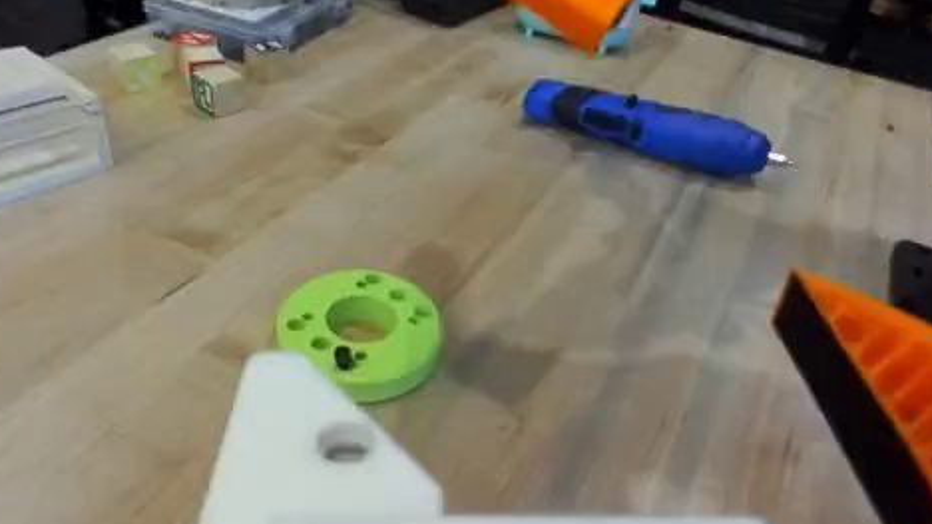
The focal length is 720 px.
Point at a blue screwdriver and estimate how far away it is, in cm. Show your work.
Position in the image: (648, 126)
Endpoints: (522, 99), (783, 162)
Apparent size = √((783 − 522)² + (162 − 99)²) = 268 px
True size ≈ 22.8 cm
Depth = focal length × true size ÷ apparent size = 720 × 22.8 ÷ 268 = 61.3 cm
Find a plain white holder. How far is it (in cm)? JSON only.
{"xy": [315, 485], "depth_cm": 10.1}
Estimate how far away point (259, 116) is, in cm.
59.6
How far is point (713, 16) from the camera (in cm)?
175.3
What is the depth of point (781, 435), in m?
0.38
